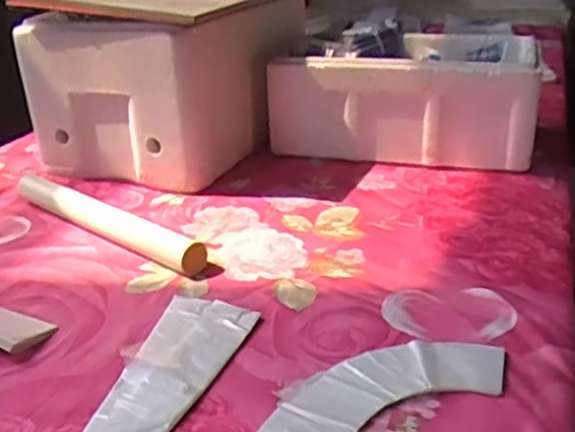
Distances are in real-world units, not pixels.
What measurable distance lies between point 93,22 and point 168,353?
0.489 meters

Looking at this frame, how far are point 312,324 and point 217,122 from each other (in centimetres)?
39.4

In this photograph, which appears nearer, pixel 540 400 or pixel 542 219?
pixel 540 400

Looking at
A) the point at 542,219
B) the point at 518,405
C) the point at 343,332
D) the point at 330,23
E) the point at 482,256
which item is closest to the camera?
the point at 518,405

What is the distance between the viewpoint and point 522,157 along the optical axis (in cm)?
96.6

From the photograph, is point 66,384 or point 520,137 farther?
point 520,137

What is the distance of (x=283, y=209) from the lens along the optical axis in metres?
0.905

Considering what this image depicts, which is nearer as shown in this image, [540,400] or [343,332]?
[540,400]

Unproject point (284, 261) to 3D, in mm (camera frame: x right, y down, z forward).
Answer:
(-4, 52, 779)

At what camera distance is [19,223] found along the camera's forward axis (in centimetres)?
89.6

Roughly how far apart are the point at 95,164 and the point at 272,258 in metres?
0.356

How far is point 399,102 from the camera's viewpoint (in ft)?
3.195

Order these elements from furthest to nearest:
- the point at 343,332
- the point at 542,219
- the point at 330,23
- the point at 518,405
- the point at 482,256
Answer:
1. the point at 330,23
2. the point at 542,219
3. the point at 482,256
4. the point at 343,332
5. the point at 518,405

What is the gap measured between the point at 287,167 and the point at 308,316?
390 mm

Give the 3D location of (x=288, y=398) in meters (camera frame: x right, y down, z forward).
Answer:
(0.001, 0.151, 0.569)

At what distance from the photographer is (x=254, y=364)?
61.9cm

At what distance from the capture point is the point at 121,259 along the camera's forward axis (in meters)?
0.797

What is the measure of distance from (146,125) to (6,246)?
9.47 inches

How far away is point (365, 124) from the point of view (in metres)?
1.013

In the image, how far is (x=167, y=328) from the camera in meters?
0.660

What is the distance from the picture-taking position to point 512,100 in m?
0.930

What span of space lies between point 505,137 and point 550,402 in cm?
47.1

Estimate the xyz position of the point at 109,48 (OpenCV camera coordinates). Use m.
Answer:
(-0.230, -0.216, 0.897)
